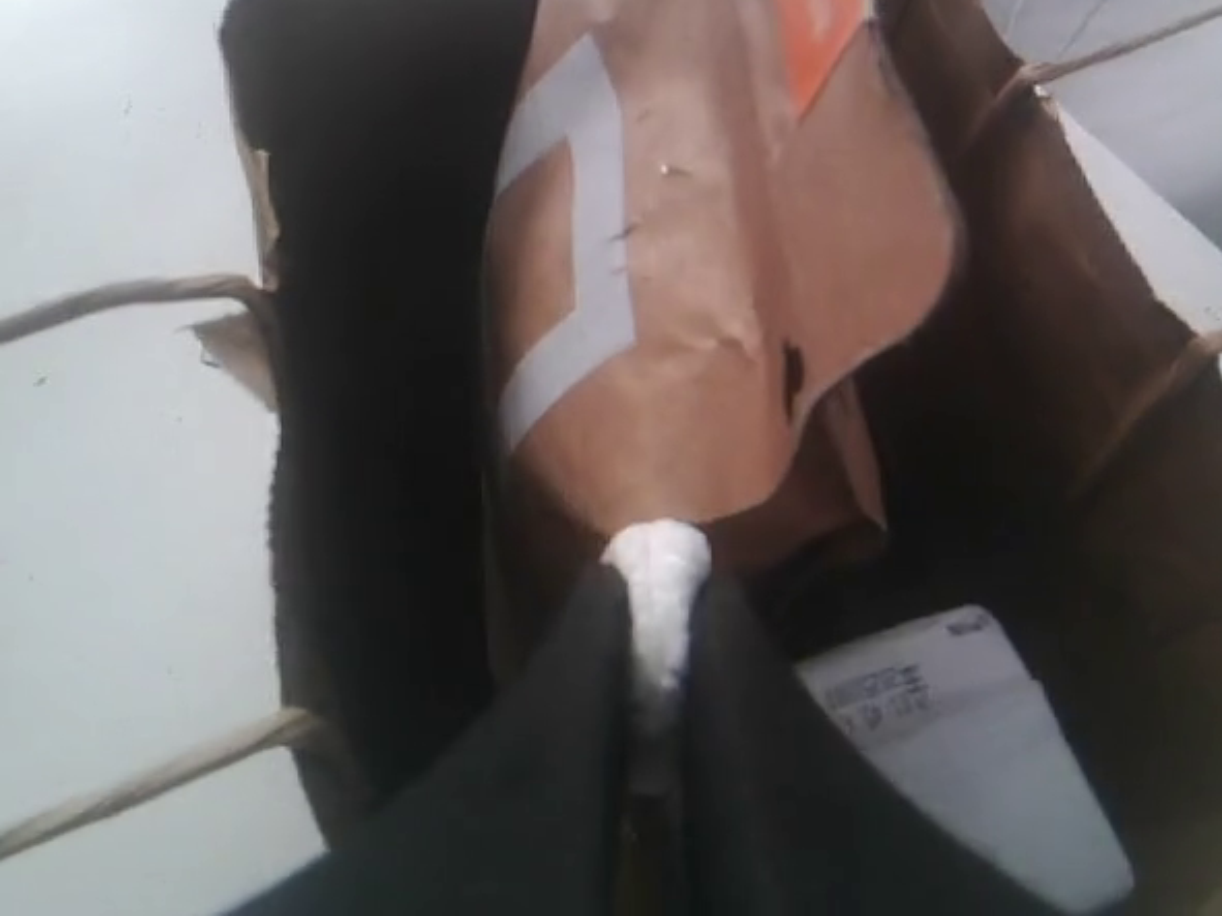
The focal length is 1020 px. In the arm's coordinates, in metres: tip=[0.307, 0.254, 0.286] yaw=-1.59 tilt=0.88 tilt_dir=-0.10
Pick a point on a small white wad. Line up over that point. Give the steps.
Small white wad: at (658, 571)
Spot straight below the gripper: (561, 852)
Offset right in the image ≈ -0.001 m
Offset up in the image ≈ 0.005 m
Image right, in the arm's axes = (cos(yaw), sin(yaw)) = (cos(-1.59), sin(-1.59)) = (-0.019, -1.000)
Image up, in the arm's axes = (-sin(yaw), cos(yaw)) = (1.000, -0.019)
Move = offset right × image right + offset up × image up = -0.001 × (-0.019, -1.000) + 0.005 × (1.000, -0.019) = (0.005, 0.001) m
Target = tip + move = (0.307, 0.254) + (0.005, 0.001) = (0.312, 0.255) m
Length of the move = √(0.005² + 0.001²) = 0.005 m
Lined up before the move (within 0.02 m)? 0.005 < 0.02, so yes
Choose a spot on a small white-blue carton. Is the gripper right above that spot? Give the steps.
Small white-blue carton: at (952, 741)
Spot straight below the gripper: (561, 852)
Offset right in the image ≈ 0.044 m
Offset up in the image ≈ -0.006 m, ignoring height (the point only appears above the landing spot because of the viewpoint)
Image right, in the arm's axes = (cos(yaw), sin(yaw)) = (cos(-1.59), sin(-1.59)) = (-0.019, -1.000)
Image up, in the arm's axes = (-sin(yaw), cos(yaw)) = (1.000, -0.019)
Move = offset right × image right + offset up × image up = 0.044 × (-0.019, -1.000) + (-0.006) × (1.000, -0.019) = (-0.007, -0.044) m
Target = tip + move = (0.307, 0.254) + (-0.007, -0.044) = (0.300, 0.210) m
Length of the move = √((-0.007)² + (-0.044)²) = 0.045 m
Lined up (within 0.02 m)? 0.045 ≥ 0.02, so no
